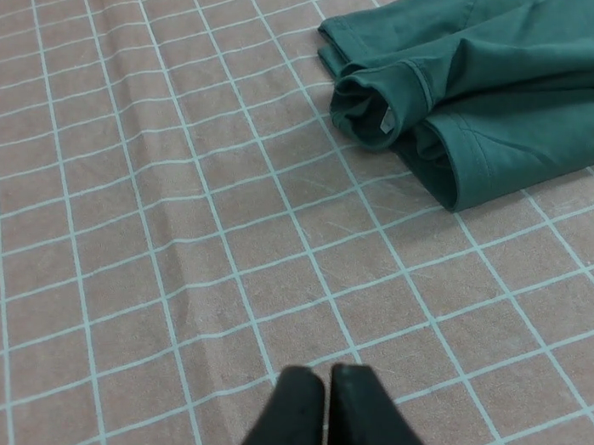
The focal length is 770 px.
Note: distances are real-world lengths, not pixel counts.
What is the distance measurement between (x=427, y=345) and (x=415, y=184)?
0.128 metres

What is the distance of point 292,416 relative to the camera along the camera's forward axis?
3.79 inches

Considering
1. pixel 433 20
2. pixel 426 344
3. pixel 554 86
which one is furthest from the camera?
pixel 433 20

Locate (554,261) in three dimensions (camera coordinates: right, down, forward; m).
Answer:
(0.154, 0.023, 0.456)

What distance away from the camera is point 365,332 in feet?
1.435

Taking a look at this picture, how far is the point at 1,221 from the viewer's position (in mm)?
539

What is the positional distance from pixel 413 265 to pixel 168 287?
152 mm

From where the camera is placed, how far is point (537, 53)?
0.488 m

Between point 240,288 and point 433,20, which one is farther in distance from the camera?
point 433,20

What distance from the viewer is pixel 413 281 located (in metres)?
0.457

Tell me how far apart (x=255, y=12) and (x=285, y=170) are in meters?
0.210

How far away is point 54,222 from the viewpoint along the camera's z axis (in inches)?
20.90

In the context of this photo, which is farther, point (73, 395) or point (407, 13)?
point (407, 13)

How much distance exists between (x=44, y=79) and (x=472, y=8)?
0.358 meters

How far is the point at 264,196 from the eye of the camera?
523mm

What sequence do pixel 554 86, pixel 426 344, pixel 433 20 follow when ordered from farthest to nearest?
pixel 433 20 → pixel 554 86 → pixel 426 344

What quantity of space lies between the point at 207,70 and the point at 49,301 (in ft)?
0.796

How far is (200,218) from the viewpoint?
0.515m

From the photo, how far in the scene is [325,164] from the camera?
0.537m

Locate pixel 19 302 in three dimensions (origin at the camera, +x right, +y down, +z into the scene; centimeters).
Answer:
(-17.4, 5.0, 48.6)

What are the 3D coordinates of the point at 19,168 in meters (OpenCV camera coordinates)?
(-0.205, -0.040, 0.575)

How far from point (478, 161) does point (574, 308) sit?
4.17 inches
